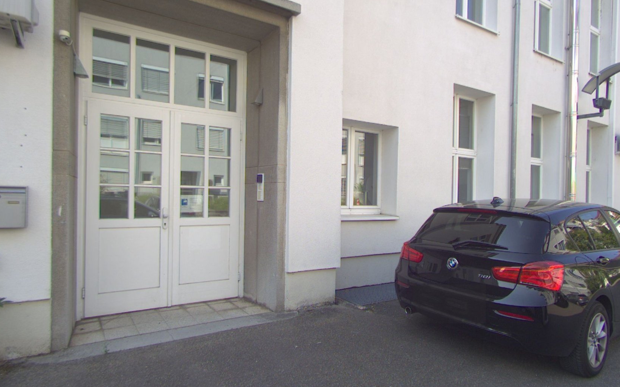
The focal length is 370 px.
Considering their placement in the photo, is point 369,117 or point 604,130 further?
point 604,130

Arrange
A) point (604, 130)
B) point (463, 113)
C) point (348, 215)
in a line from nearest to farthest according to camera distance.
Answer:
point (348, 215), point (463, 113), point (604, 130)

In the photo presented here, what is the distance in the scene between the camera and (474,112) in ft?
26.7

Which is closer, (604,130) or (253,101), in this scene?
(253,101)

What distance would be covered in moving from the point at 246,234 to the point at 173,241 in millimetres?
929

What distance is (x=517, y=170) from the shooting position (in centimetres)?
838

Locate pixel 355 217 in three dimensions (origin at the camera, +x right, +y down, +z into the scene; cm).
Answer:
(69, 35, 571)

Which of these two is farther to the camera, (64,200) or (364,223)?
(364,223)

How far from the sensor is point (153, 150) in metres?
4.32

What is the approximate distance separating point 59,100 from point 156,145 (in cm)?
126

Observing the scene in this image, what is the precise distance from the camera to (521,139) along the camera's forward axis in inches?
334

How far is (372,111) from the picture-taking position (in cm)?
591

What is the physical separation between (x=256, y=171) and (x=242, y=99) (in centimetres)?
103

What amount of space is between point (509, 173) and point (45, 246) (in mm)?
8203

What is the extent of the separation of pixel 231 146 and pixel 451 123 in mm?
4897

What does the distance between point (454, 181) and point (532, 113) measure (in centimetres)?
290

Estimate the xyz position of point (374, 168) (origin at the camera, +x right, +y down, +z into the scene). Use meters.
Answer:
(1.13, -0.42, 6.55)

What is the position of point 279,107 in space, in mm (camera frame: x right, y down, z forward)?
(-366, -984, 4406)

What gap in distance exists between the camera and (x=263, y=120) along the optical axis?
457 cm

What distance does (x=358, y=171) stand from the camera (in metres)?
7.20

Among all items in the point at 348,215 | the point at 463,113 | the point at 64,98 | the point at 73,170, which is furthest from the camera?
the point at 463,113

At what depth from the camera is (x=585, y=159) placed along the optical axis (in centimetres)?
1127

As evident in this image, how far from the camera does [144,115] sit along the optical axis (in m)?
4.23
